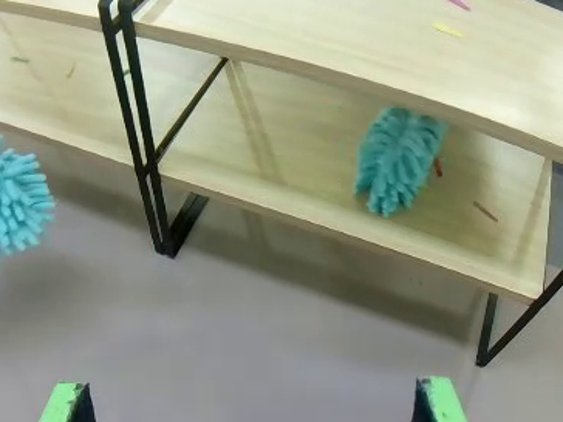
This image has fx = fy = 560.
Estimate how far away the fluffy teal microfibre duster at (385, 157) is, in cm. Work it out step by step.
Actual span: about 6.7 cm
Edge pixels: (361, 148), (427, 175)
Apparent span = sqrt((427 - 361)^2 + (175 - 148)^2) = 71 px
Distance = focal length * actual span / apparent span = 560 * 6.7 / 71 = 52.8 cm
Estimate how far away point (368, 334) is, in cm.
62.4
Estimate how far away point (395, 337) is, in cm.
62.1
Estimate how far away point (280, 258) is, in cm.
67.9
